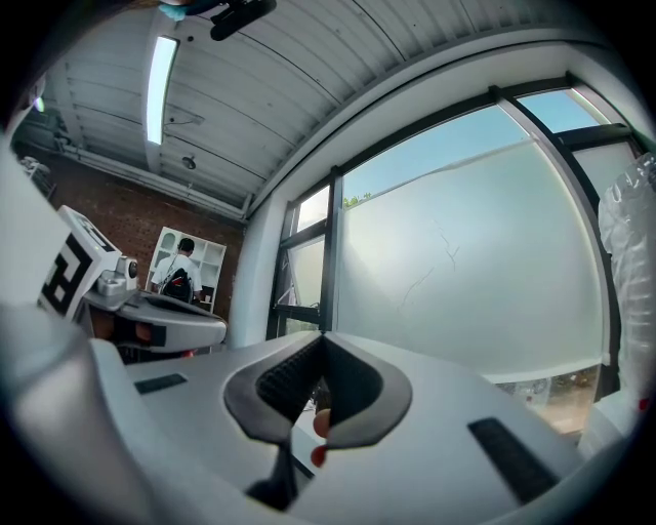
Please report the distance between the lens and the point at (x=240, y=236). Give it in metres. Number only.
2.637
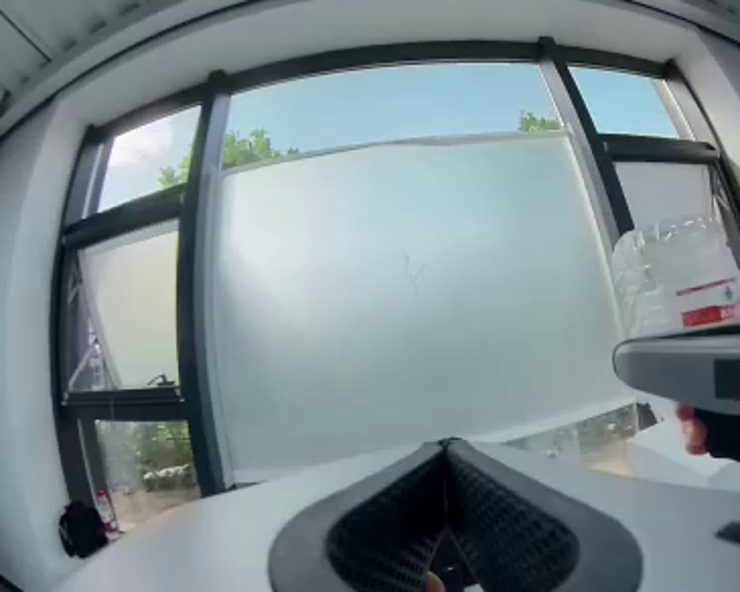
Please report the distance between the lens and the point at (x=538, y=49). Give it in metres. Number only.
1.150
